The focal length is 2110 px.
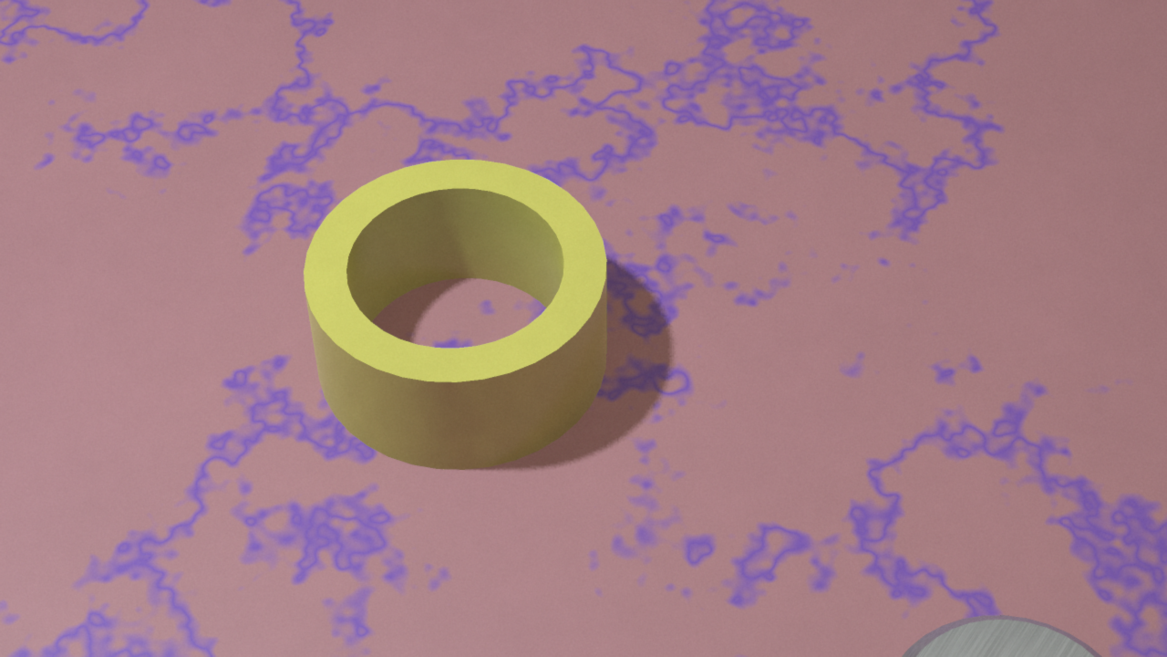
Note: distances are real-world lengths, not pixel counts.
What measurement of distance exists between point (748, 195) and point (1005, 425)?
0.14 meters

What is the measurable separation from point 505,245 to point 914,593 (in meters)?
0.20

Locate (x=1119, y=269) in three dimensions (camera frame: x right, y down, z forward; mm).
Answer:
(202, -22, 798)

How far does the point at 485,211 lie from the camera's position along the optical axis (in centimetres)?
76.9

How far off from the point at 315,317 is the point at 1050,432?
0.857 feet

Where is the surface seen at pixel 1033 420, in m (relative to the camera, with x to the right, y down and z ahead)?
(0.160, 0.033, 0.750)

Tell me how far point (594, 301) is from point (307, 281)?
0.329 feet

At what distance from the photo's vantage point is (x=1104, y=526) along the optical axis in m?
0.72

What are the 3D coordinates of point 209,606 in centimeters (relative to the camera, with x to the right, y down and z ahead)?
(-12.4, 9.2, 70.2)

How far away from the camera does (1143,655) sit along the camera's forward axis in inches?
27.01

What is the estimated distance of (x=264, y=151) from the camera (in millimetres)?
844

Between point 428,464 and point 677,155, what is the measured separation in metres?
0.18

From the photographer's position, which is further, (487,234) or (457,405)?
(487,234)

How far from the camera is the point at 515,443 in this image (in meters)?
0.73

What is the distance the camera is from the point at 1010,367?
2.515ft

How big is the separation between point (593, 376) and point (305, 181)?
0.16 meters

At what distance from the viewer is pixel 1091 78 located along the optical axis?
86.8 cm

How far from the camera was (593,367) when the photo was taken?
744mm

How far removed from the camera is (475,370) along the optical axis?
70.5 centimetres

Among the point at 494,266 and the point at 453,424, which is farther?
the point at 494,266
